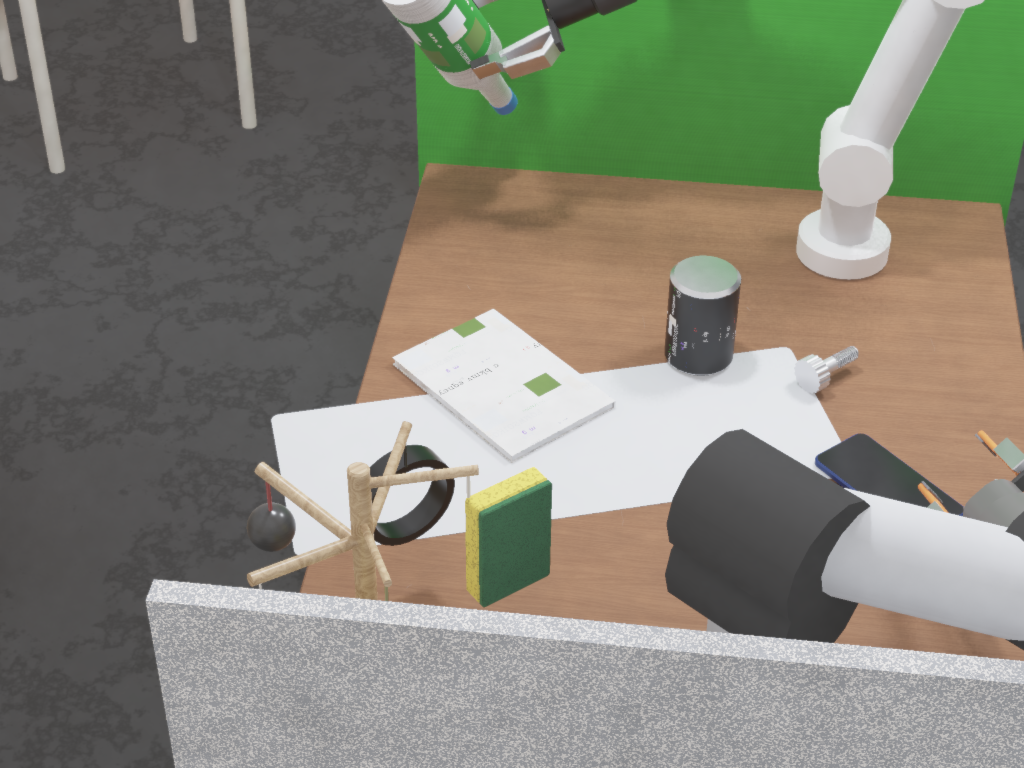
Find the depth of the sponge at column 508, row 536. Answer in metres. Use a full sentence. Relative to the camera, the sponge at column 508, row 536 sits at a depth of 1.48 m.
How far is the bottle at column 455, row 44 from where the picture was taken? Answer in metres. Use a full sentence. The distance from the camera to the bottle at column 455, row 44 is 1.94 m.
what is distance between the book at column 503, row 384 and the sponge at column 508, row 536
Answer in metres. Use a full sentence. Going straight from the book at column 503, row 384 to the sponge at column 508, row 536 covers 0.43 m.
Estimate the depth separation of the surface at column 590, row 169 relative to the bolt at column 820, row 369. Answer in metres. Use a full sentence. The distance from the camera to the surface at column 590, row 169 exceeds that to the bolt at column 820, row 369 by 0.34 m.
